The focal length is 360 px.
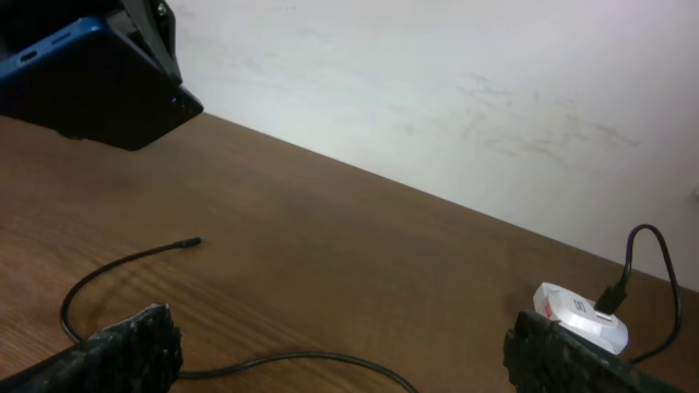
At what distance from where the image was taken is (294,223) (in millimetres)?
453

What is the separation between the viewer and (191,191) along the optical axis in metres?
0.46

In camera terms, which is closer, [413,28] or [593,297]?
[593,297]

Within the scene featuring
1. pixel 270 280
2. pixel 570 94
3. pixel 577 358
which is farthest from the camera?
pixel 570 94

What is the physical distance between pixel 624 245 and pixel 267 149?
619 mm

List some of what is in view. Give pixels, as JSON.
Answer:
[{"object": "cable", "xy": [316, 354]}]

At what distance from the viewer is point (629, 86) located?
492 mm

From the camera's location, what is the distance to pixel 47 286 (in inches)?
11.23

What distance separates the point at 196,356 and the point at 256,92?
515mm

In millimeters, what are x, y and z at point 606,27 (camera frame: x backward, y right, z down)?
(-475, 352, -227)

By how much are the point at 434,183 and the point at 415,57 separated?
0.21m

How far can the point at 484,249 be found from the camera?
51.2 centimetres

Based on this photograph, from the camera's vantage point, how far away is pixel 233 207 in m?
0.45

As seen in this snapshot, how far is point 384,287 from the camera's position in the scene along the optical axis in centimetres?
38.6

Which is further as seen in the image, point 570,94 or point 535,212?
point 535,212

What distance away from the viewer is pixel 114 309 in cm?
28.2

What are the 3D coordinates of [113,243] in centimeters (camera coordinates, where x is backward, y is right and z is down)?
(-34.3, -22.8, 4.8)

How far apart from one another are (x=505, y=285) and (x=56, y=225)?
502 millimetres
